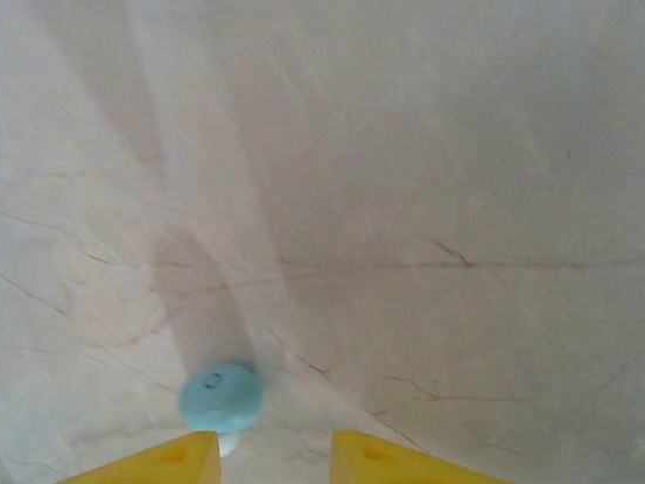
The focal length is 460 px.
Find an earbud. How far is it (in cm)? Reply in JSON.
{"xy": [219, 398], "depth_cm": 10.7}
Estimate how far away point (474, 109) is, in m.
0.077
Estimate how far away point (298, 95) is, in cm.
8.9
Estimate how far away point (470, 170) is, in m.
0.080
